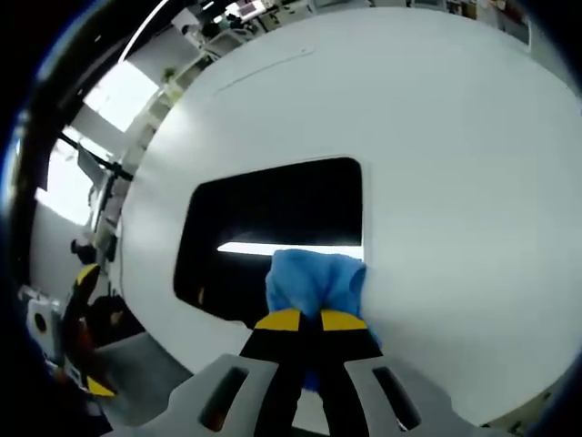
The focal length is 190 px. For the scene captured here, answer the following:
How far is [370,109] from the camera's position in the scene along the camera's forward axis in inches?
6.94

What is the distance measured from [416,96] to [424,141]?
0.075m

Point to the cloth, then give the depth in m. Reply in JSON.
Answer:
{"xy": [314, 284], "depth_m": 0.106}

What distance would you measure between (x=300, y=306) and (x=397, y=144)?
15.8 cm

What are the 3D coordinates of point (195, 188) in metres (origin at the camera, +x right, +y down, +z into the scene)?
(-0.164, -0.054, 0.258)

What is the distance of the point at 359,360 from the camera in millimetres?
59

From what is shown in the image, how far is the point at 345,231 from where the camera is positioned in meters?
0.142

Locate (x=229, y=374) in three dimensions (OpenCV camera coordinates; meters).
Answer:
(-0.026, 0.053, 0.049)

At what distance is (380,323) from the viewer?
11.5 cm

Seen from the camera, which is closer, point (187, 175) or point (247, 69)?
point (187, 175)

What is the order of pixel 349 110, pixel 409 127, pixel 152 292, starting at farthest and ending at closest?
pixel 152 292 → pixel 349 110 → pixel 409 127

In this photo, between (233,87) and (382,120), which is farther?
(233,87)

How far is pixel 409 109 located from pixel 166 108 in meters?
5.089

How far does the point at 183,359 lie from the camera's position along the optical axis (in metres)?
0.171

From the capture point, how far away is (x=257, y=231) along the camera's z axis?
174 mm

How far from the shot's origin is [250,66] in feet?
1.268

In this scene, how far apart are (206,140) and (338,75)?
25.1 cm

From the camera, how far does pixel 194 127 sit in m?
0.362
